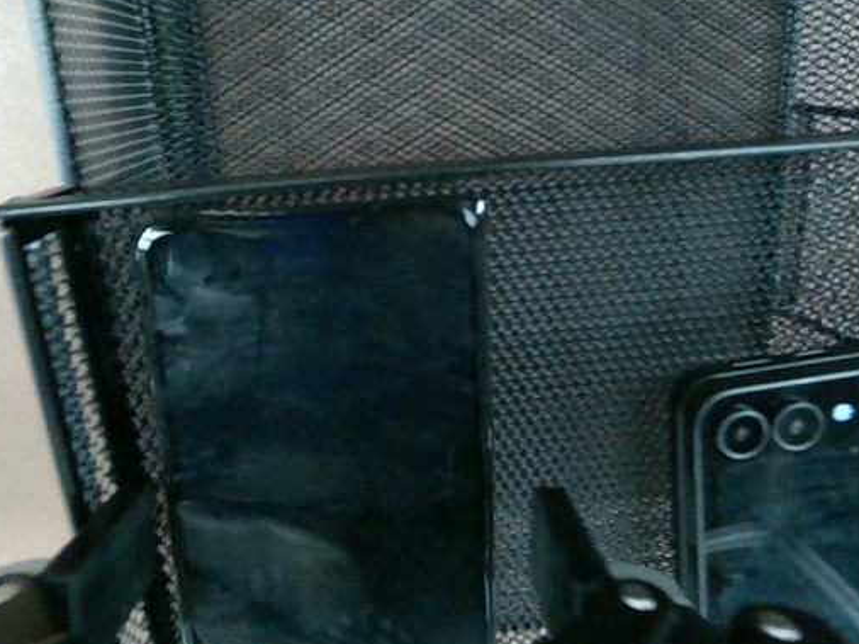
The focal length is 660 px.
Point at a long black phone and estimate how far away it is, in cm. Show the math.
Position in the image: (320, 415)
Opposite edges: (166, 445), (483, 437)
Apparent size = sqrt((483 - 166)**2 + (445 - 437)**2) = 317 px
True size ~ 6.4 cm
Distance from the camera = focal length * true size / apparent size = 660 * 6.4 / 317 = 13.3 cm
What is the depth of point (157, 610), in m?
0.17
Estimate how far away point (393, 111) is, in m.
0.27
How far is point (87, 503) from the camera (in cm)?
14.1
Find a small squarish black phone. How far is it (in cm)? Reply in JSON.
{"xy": [812, 508], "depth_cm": 17.3}
